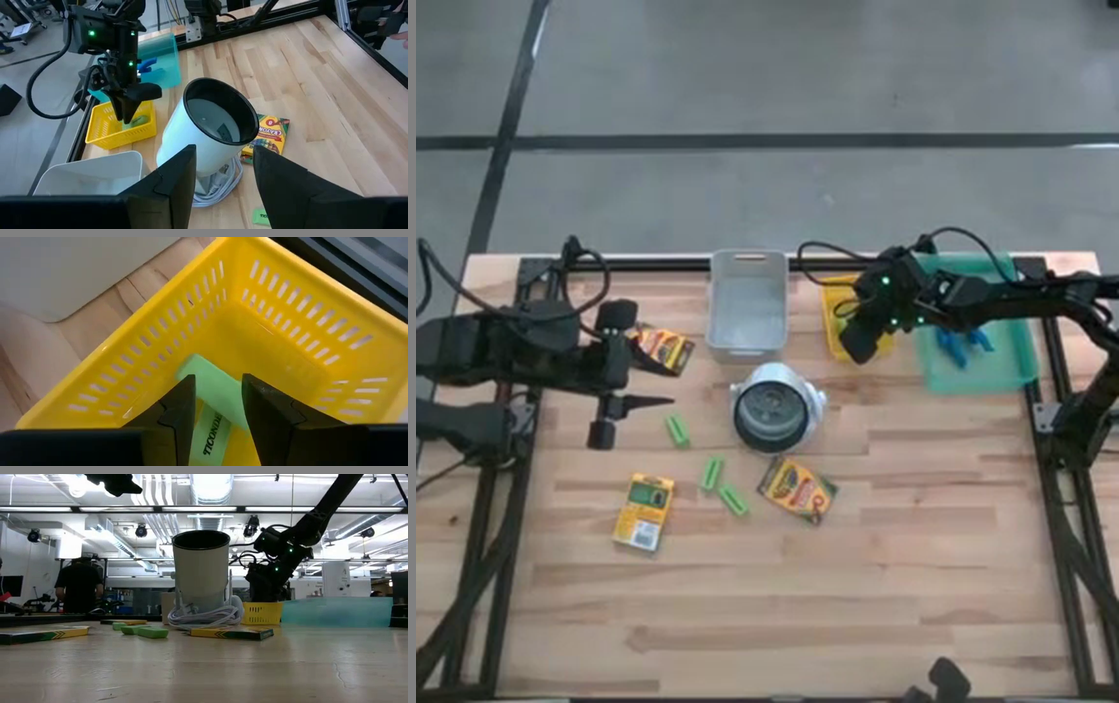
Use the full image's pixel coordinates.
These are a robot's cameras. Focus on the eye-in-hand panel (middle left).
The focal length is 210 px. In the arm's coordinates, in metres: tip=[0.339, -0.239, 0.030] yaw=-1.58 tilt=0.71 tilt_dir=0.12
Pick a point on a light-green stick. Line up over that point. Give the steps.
Light-green stick: at (210, 403)
Going straight down, the gripper lands at: (223, 388)
Error right in the image ≈ -0.008 m
Error up in the image ≈ -0.008 m
Image right, in the arm's axes = (cos(yaw), sin(yaw)) = (cos(-1.58), sin(-1.58)) = (-0.009, -1.000)
Image up, in the arm's axes = (-sin(yaw), cos(yaw)) = (1.000, -0.009)
Move = error right × image right + error up × image up = -0.008 × (-0.009, -1.000) + (-0.008) × (1.000, -0.009) = (-0.008, 0.008) m
Goal = tip + move = (0.339, -0.239) + (-0.008, 0.008) = (0.331, -0.231) m
Length of the move = √((-0.008)² + 0.008²) = 0.011 m
Lined up already (within 0.02 m)? 0.011 < 0.02, so yes
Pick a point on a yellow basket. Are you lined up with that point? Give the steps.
Yellow basket: at (299, 332)
Going straight down, the gripper lands at: (223, 388)
Error right in the image ≈ 0.050 m
Error up in the image ≈ 0.036 m
Image right, in the arm's axes = (cos(yaw), sin(yaw)) = (cos(-1.58), sin(-1.58)) = (-0.009, -1.000)
Image up, in the arm's axes = (-sin(yaw), cos(yaw)) = (1.000, -0.009)
Move = error right × image right + error up × image up = 0.050 × (-0.009, -1.000) + 0.036 × (1.000, -0.009) = (0.036, -0.050) m
Goal = tip + move = (0.339, -0.239) + (0.036, -0.050) = (0.375, -0.289) m
Length of the move = √(0.036² + (-0.050)²) = 0.062 m
Lined up (within 0.02 m)? 0.062 ≥ 0.02, so no
